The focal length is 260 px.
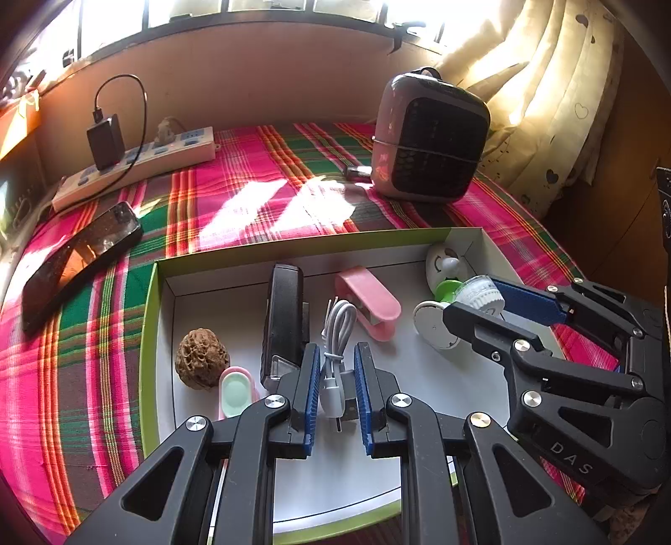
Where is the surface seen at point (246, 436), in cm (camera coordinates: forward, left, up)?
(6.0, 2.5, -4.2)

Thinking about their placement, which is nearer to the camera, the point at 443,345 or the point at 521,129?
the point at 443,345

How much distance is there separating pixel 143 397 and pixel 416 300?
16.9 cm

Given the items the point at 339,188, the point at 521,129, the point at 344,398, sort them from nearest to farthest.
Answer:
1. the point at 344,398
2. the point at 339,188
3. the point at 521,129

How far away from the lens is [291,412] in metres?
0.074

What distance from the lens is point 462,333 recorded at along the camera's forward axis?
11.7 centimetres

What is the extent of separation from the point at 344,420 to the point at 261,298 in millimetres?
87

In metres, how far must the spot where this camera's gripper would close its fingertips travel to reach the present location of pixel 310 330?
0.024

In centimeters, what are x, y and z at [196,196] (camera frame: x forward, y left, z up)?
(21.4, 13.4, 8.6)

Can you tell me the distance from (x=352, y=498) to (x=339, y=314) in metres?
0.096

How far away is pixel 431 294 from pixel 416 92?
0.165 meters

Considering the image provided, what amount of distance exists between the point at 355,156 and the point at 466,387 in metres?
0.296

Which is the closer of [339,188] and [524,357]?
[524,357]

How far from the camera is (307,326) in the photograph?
5.45 inches

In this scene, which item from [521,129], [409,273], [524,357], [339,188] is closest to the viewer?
[524,357]

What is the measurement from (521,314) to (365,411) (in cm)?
10.7

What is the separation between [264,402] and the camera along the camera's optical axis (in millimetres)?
76

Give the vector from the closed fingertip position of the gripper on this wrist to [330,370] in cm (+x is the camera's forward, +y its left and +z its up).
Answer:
(-1.7, 0.2, -0.4)

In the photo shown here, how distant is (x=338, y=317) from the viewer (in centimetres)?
13.2

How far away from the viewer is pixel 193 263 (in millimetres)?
132

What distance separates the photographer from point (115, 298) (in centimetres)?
13.7

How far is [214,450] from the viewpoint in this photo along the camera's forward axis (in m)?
0.061

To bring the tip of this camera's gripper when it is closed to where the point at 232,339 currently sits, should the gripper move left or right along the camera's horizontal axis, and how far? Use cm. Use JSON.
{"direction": "left", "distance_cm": 5.8}

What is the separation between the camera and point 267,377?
0.105 m

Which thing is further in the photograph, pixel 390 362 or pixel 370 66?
pixel 370 66

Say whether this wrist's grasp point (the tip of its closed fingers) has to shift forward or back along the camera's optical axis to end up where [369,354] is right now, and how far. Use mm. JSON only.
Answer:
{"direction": "back", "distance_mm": 26}

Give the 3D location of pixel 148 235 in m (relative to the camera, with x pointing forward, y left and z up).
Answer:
(0.176, 0.159, 0.043)
